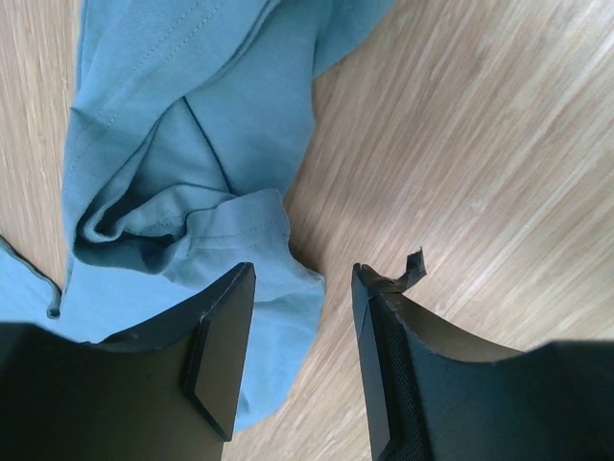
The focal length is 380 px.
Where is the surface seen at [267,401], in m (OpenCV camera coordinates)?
(-0.034, 0.141, 0.308)

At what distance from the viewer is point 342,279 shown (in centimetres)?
22.3

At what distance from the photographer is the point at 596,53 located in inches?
5.09

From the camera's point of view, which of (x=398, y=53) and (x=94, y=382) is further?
(x=398, y=53)

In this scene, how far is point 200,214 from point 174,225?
0.61 inches

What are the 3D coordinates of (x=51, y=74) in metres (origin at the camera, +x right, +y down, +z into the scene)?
(-0.159, -0.096, 0.230)

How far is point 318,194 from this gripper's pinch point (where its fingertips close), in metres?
0.063

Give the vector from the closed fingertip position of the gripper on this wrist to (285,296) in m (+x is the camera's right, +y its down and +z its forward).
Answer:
(-0.011, 0.022, 0.077)

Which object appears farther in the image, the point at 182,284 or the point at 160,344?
the point at 182,284

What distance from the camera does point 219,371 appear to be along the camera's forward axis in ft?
0.312

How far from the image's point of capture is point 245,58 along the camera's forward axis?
168 mm

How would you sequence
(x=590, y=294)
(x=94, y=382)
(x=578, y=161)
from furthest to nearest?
1. (x=590, y=294)
2. (x=578, y=161)
3. (x=94, y=382)

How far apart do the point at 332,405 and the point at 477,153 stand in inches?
8.62

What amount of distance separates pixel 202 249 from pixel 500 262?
0.151 m

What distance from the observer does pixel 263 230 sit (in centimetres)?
19.0

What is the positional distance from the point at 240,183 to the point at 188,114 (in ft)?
0.144

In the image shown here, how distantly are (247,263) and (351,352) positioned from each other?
0.137m

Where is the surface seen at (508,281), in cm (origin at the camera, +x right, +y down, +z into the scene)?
(9.9, 2.5, 18.4)

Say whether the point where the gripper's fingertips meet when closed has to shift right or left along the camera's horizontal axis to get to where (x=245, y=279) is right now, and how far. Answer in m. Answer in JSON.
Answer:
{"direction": "left", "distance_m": 0.019}

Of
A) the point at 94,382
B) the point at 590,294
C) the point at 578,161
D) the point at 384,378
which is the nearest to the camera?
the point at 94,382

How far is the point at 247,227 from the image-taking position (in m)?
0.192

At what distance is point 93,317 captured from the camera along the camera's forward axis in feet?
1.108

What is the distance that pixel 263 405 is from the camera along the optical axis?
1.020 ft

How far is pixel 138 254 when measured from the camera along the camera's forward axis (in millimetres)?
196

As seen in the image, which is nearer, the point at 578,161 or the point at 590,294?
the point at 578,161

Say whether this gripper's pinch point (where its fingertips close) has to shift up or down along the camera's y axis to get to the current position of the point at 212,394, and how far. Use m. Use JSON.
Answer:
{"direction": "down", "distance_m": 0.021}

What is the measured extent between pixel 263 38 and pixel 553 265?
0.543 feet
